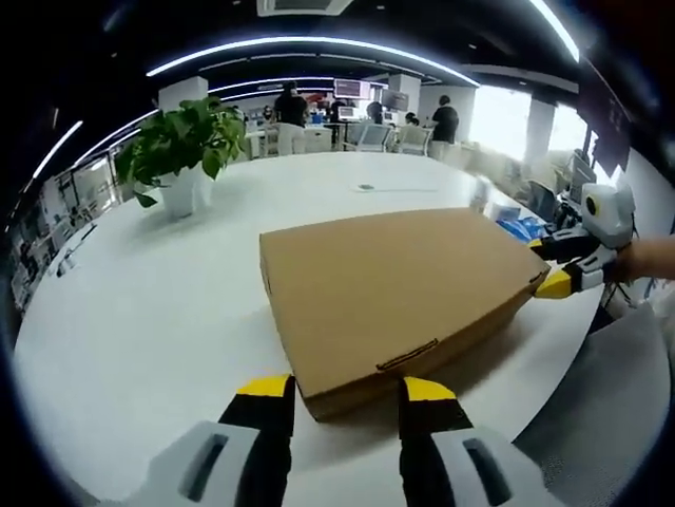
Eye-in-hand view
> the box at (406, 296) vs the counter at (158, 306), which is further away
counter
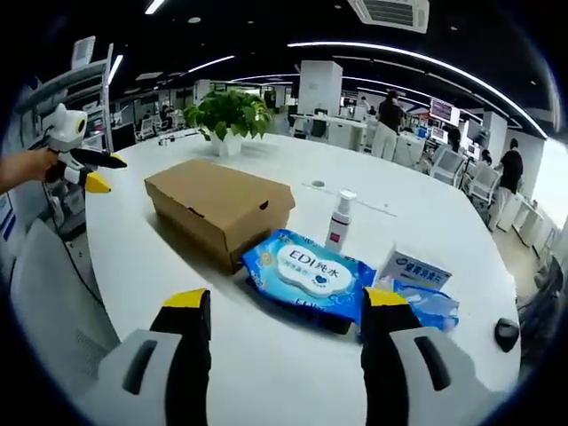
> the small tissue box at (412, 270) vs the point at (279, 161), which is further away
point at (279, 161)
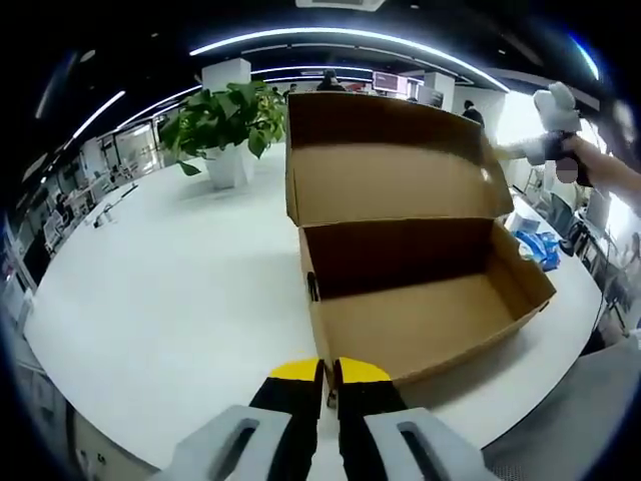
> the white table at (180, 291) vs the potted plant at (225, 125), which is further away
potted plant
